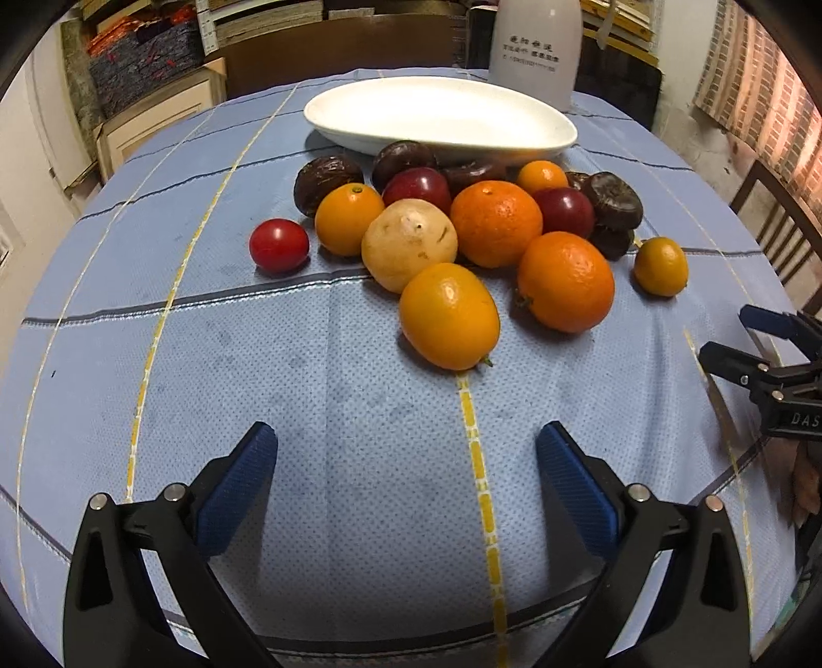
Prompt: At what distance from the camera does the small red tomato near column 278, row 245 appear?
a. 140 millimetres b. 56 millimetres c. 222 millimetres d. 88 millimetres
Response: a

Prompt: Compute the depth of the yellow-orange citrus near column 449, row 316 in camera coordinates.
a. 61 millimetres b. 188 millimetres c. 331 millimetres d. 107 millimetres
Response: d

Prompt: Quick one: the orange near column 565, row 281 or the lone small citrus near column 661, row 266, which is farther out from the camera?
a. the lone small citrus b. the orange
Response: a

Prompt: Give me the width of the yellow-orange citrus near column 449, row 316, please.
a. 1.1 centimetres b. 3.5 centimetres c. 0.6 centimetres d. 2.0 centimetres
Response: b

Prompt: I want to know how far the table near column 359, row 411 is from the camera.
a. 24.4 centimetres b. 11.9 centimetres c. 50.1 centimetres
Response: b

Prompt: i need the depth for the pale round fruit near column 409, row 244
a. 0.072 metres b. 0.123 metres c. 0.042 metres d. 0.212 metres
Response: b

